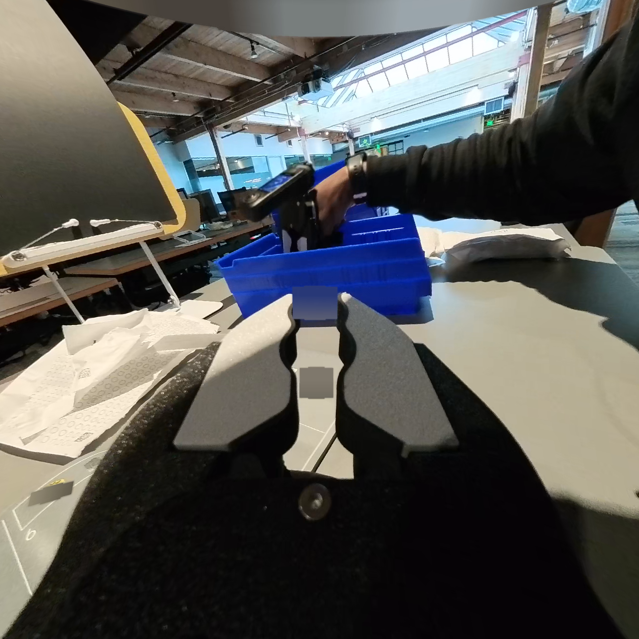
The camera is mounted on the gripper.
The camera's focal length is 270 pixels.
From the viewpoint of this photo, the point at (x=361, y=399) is 0.07 m away.
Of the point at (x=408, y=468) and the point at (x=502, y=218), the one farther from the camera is the point at (x=502, y=218).
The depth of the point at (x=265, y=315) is 0.11 m.
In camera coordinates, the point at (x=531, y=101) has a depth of 4.17 m.
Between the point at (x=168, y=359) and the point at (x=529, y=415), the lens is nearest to the point at (x=529, y=415).
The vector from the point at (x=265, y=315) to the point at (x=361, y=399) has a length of 0.05 m.
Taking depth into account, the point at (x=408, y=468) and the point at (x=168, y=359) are 0.34 m apart.
